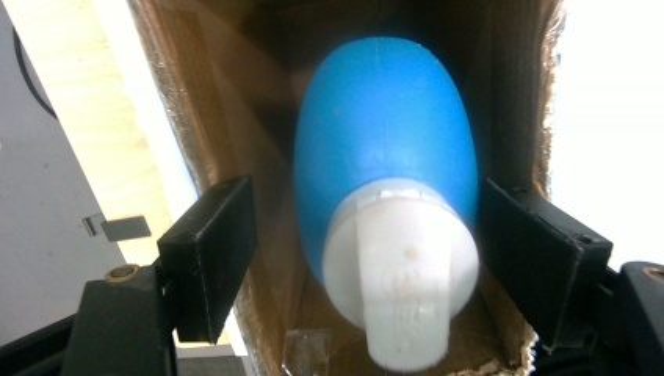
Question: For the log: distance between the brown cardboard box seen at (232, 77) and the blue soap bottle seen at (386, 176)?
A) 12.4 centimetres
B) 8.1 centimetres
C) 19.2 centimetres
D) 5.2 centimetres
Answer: B) 8.1 centimetres

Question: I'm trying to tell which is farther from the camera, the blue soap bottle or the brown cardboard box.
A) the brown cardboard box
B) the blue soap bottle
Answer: A) the brown cardboard box

